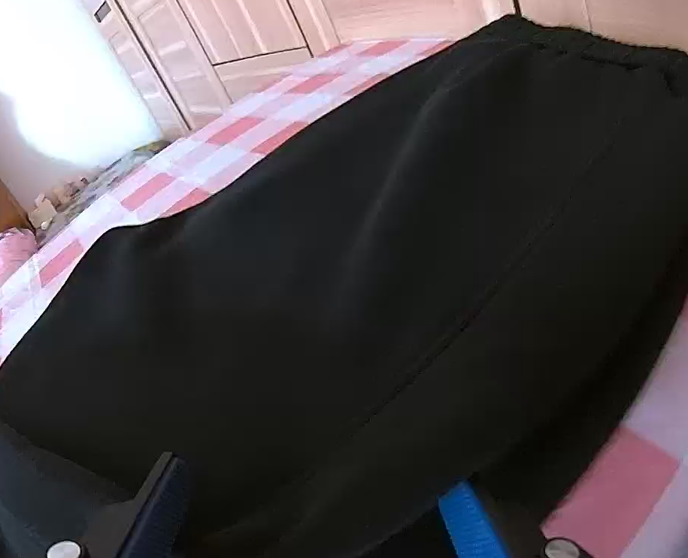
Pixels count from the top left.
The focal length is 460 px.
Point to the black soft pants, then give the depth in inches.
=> x=354, y=272, 7.4 inches
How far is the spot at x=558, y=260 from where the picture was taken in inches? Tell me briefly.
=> It's about 6.3 inches away.
